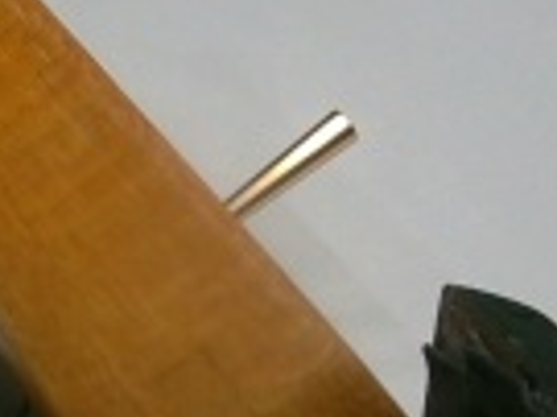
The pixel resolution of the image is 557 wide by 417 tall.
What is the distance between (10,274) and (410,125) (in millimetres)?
216

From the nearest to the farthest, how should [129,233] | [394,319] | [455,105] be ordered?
1. [129,233]
2. [394,319]
3. [455,105]

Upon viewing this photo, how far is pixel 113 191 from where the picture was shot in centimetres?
8.9

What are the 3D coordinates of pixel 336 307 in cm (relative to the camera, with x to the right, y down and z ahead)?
(1.4, 2.4, 22.0)

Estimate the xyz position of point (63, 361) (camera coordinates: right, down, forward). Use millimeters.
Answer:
(-20, 14, 80)

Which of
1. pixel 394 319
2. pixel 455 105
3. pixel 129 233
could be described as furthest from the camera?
pixel 455 105

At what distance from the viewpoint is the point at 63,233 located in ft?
0.284

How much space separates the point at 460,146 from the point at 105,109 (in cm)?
20.4

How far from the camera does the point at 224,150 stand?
258 millimetres

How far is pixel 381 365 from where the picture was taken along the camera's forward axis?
20.9cm

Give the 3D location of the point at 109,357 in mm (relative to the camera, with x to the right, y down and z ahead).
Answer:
(-16, 14, 80)

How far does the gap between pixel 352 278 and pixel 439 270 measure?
0.99 inches

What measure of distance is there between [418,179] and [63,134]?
18.6 centimetres

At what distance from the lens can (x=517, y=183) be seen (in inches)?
10.90

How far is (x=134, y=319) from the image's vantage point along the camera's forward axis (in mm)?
82

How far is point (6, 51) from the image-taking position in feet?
0.326

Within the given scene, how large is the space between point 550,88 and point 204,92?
0.124m

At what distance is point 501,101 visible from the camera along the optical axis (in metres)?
0.312

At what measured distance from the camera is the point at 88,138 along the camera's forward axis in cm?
9.3

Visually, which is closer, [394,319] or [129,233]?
[129,233]

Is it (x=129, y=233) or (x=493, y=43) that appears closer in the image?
(x=129, y=233)
